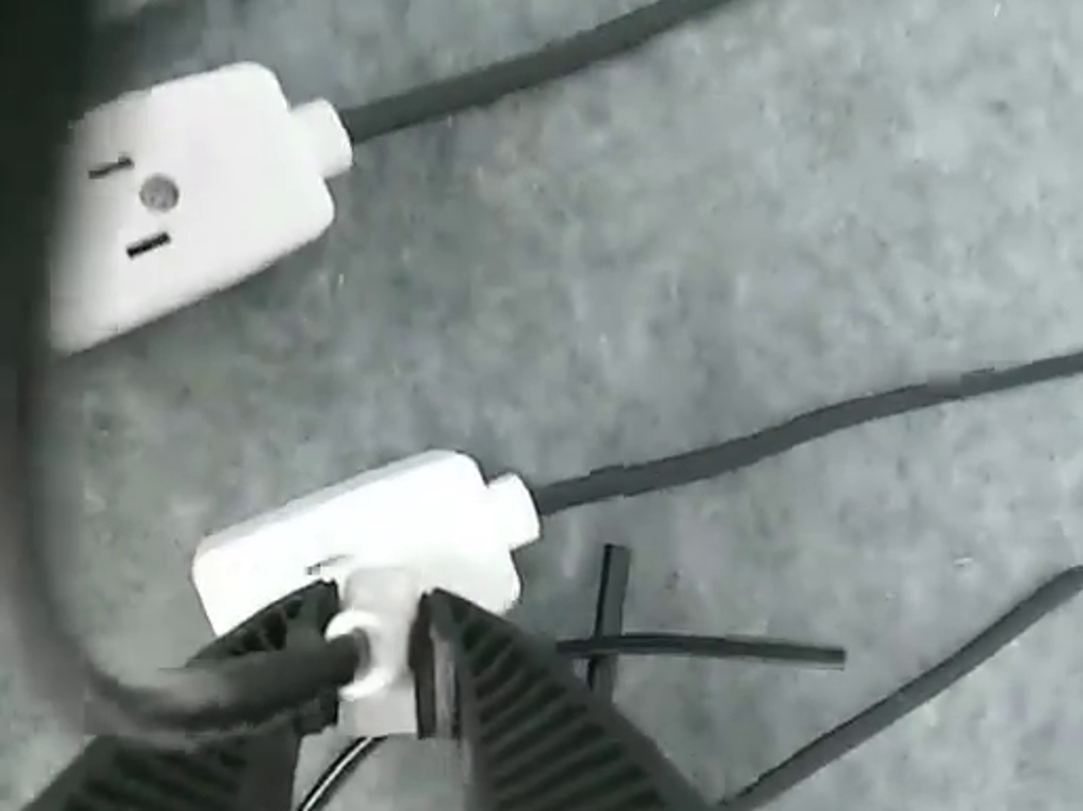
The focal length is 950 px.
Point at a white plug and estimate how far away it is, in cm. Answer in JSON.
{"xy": [194, 188], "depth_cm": 14.6}
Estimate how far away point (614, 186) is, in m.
0.183
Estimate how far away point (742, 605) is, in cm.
19.2
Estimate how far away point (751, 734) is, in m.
0.193
